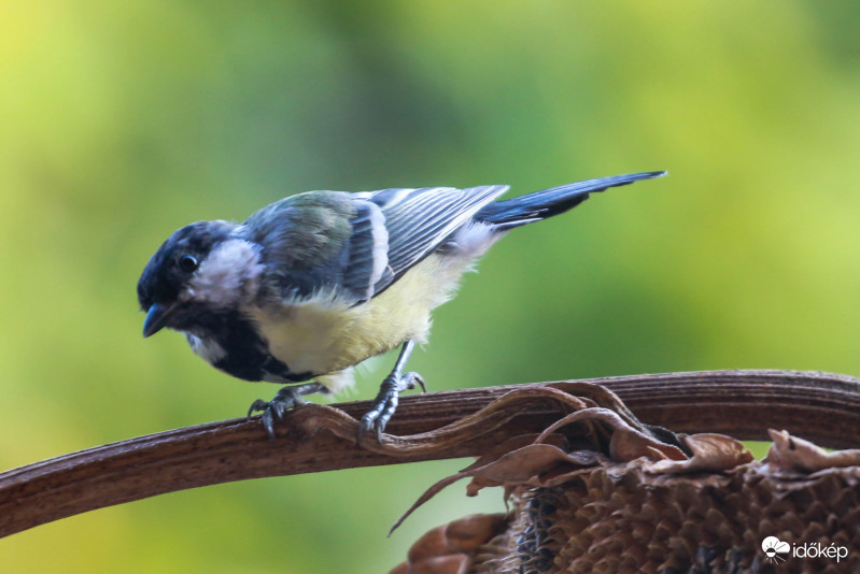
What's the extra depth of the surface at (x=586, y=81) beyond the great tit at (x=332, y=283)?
The surface at (x=586, y=81) sits 2.3 inches further back.
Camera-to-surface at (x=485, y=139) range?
The depth is 13.9 inches.
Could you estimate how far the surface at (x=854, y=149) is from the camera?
The camera is 13.1 inches from the surface at (x=854, y=149).
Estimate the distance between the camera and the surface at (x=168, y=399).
The camera is 13.2 inches from the surface at (x=168, y=399).
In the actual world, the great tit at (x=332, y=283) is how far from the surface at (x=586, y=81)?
It comes to 4.2 inches.
